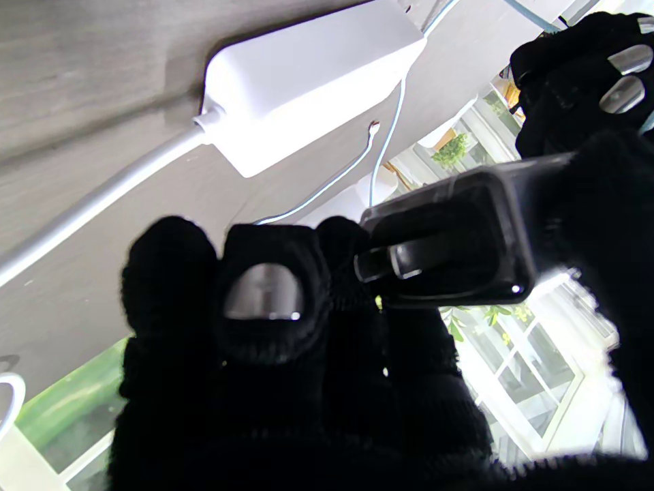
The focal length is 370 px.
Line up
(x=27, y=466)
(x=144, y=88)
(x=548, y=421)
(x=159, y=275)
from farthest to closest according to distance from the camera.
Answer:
(x=548, y=421) > (x=27, y=466) > (x=144, y=88) > (x=159, y=275)

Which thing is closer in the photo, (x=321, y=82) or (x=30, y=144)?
(x=30, y=144)

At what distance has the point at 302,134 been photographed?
186 mm

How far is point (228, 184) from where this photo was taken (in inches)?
10.62

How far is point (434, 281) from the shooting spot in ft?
0.31

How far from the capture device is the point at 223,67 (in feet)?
0.45

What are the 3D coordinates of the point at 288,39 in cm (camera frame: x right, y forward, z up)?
(-1.6, 15.3, 8.5)

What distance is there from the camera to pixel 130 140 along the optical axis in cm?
15.0

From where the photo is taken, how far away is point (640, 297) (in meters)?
0.06

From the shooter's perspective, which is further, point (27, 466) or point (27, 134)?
point (27, 466)

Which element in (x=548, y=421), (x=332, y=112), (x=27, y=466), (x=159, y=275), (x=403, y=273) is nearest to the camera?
(x=159, y=275)

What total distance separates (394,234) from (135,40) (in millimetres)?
97

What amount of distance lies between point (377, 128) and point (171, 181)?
0.30 metres

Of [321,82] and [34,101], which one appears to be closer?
[34,101]

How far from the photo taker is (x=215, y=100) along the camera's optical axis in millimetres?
143

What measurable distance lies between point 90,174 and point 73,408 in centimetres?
43.5

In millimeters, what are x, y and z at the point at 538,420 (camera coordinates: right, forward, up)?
(503, 889, -417)

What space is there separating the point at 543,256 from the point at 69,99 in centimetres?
13.8

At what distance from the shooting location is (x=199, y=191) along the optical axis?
243mm

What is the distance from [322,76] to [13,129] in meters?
0.11

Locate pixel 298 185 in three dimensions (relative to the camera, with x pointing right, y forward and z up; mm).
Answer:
(-33, 435, 70)

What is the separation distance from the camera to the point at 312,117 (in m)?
0.17

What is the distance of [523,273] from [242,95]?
11.3cm
